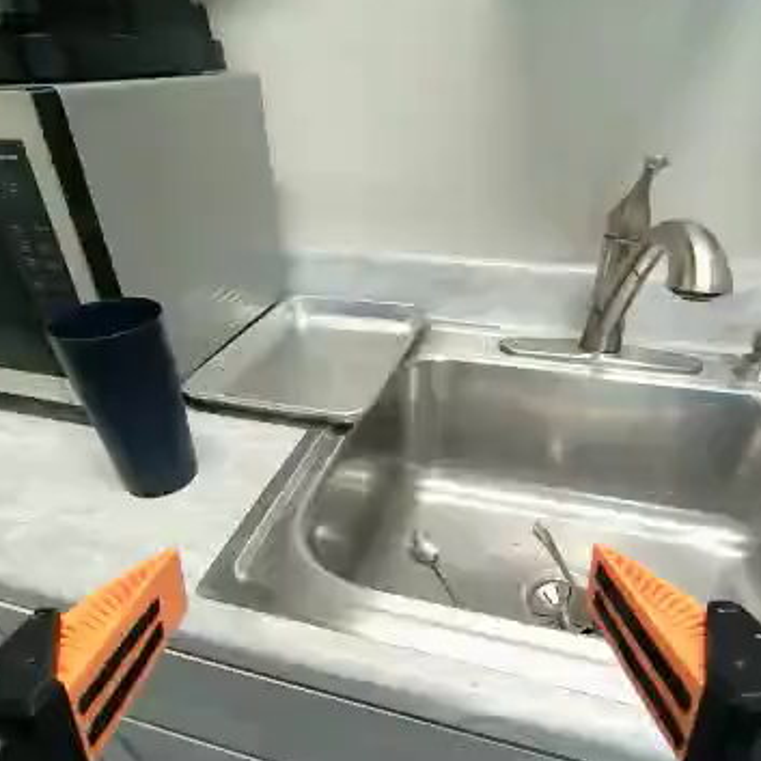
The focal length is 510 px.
For the dark blue cup, the stationary target, which direction must the shallow metal tray at pixel [315, 358] be moved horizontally in the image? Answer in JSON.
Answer: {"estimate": "left"}
If someone dragged the dark blue cup to the shallow metal tray at pixel [315, 358], would that drag bring the object closer to the camera or farther from it? Answer in JSON.
Answer: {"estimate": "farther"}
